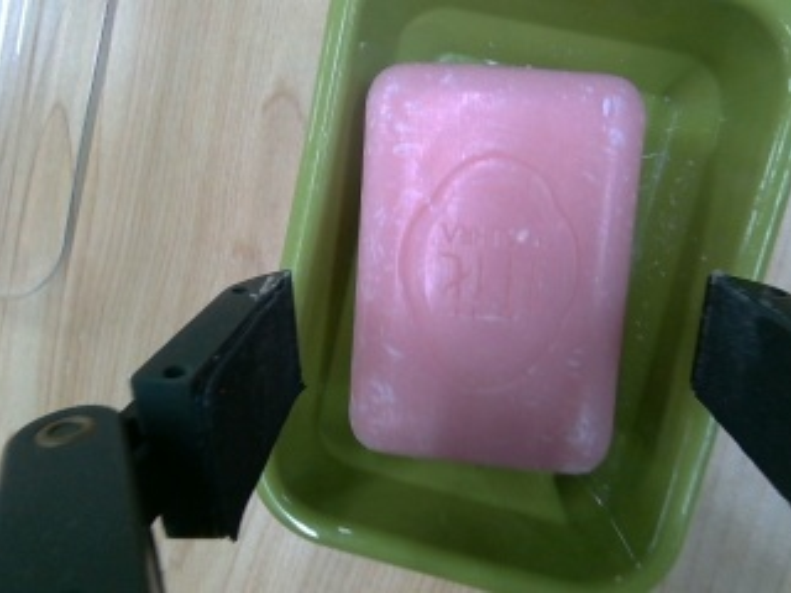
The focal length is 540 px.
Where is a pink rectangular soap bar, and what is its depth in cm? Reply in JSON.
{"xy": [493, 265], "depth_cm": 9.4}
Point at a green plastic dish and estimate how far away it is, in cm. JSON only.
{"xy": [772, 122], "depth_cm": 9.6}
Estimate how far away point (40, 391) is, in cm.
15.4
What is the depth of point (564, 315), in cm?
9.4
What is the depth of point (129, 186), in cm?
14.5
